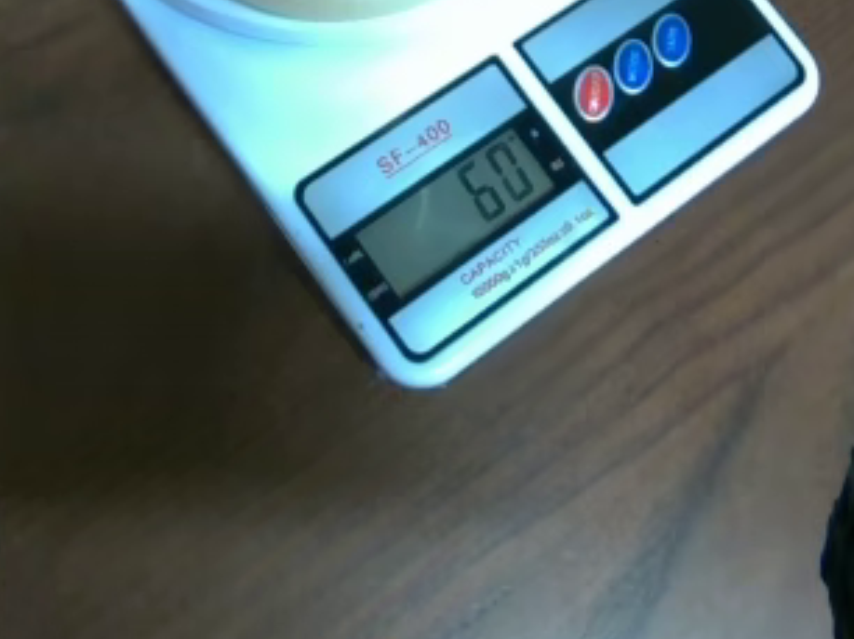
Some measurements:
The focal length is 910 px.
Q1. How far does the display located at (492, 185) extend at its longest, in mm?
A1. 51 mm.

